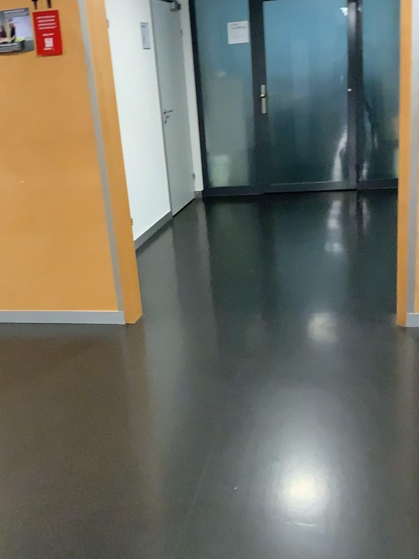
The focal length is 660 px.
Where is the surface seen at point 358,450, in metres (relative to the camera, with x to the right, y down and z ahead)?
(0.55, 0.63, 2.44)

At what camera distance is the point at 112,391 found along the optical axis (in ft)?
10.0

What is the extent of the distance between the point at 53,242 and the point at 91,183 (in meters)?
0.45

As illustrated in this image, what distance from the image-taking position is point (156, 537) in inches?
81.5

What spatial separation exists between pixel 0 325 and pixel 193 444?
1.87 meters

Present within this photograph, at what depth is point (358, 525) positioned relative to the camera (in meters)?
2.05

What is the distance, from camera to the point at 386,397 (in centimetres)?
280

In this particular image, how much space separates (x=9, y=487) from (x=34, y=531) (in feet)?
0.96

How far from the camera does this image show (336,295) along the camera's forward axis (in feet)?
13.2

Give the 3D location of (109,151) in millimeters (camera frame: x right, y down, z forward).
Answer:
(-552, -703, 3611)

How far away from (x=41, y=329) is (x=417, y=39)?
254 centimetres

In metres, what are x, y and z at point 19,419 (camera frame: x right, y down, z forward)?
(-0.83, 0.61, 2.86)

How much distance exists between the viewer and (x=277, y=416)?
2722 millimetres

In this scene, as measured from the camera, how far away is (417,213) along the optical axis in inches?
130

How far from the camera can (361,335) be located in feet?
11.3

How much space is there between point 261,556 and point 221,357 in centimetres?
143

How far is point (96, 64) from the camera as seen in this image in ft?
11.3
